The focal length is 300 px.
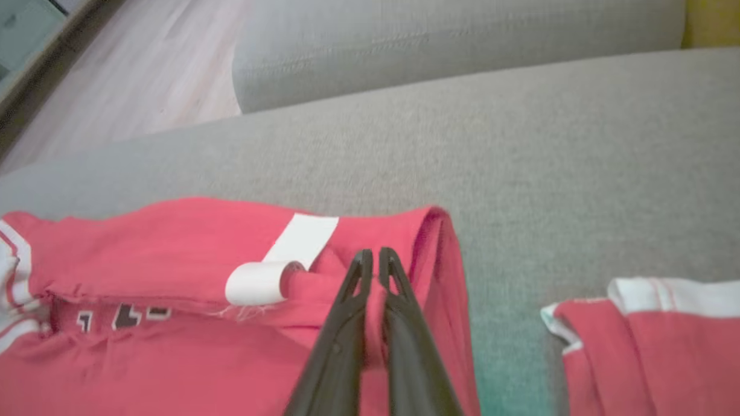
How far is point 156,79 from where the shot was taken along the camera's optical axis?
125.8 centimetres

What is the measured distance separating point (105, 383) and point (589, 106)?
1.104 feet

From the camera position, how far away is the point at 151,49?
1439mm

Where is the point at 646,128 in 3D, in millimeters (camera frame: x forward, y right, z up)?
(171, 162, 47)

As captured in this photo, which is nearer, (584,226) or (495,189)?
(584,226)

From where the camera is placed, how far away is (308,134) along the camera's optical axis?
9.79 inches

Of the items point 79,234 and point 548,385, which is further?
point 79,234

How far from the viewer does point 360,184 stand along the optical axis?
0.197 m

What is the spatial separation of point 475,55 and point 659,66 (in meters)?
0.164

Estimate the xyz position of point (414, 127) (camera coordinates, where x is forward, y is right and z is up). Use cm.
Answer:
(21.8, 3.2, 5.7)

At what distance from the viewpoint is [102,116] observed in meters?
1.253

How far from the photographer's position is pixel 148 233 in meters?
0.181

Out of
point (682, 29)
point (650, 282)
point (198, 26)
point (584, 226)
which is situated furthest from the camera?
point (198, 26)

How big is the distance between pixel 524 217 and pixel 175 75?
4.866 ft

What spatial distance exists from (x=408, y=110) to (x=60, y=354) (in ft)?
0.950

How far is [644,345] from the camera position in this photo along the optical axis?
91mm

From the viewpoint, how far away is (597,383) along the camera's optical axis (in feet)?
0.300

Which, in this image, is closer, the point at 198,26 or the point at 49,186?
the point at 49,186

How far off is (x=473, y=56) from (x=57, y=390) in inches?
17.26

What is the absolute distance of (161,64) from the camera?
4.332ft

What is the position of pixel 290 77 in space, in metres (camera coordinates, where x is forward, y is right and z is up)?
(0.390, -0.101, 0.165)

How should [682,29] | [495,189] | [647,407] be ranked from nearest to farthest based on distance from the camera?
[647,407] → [495,189] → [682,29]

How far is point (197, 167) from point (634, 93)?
13.06 inches
